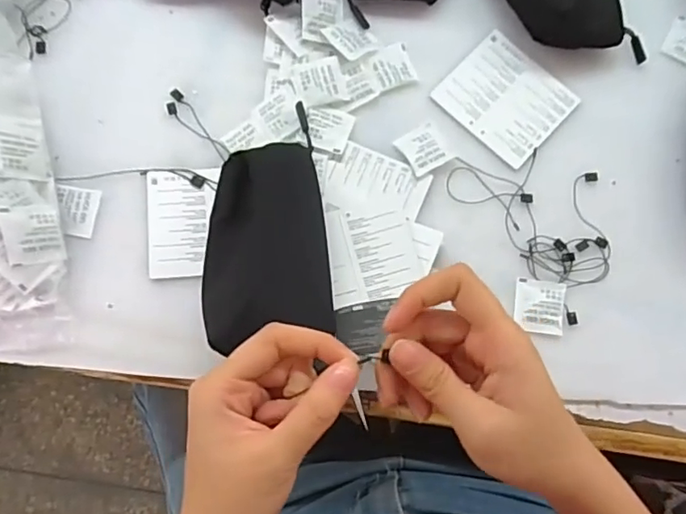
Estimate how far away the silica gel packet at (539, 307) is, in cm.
43.9
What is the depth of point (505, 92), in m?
0.473
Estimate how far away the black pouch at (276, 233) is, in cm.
39.1
